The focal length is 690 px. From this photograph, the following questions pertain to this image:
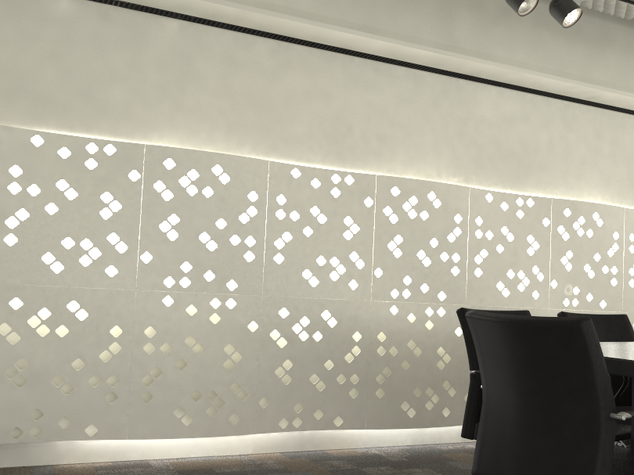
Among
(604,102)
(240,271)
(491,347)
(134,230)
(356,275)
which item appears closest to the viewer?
(491,347)

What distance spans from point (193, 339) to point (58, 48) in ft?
4.66

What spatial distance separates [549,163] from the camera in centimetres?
419

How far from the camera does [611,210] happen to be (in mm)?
4296

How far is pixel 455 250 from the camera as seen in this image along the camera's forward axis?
3796mm

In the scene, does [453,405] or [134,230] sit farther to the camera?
[453,405]

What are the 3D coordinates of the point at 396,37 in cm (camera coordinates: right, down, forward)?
(43, -107, 377)

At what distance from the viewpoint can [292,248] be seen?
3.37 meters

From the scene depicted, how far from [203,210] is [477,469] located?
5.91ft

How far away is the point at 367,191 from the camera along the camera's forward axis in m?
3.58

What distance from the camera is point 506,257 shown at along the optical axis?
12.9ft

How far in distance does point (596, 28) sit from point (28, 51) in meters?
3.37

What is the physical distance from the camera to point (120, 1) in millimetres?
3069

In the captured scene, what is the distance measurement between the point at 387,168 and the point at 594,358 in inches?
89.4

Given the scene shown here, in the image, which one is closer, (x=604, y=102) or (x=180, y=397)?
(x=180, y=397)

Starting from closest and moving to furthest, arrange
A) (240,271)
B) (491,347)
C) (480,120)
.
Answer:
(491,347) < (240,271) < (480,120)

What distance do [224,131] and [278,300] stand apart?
2.78ft

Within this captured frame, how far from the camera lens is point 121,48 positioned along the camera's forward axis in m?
3.13

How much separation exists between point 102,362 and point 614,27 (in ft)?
12.2

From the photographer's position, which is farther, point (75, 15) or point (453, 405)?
point (453, 405)

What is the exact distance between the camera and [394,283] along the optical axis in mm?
3629

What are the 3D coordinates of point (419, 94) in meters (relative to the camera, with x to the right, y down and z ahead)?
(0.56, -0.78, 3.82)

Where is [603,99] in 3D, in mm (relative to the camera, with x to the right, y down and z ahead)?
(1716, -823, 4202)
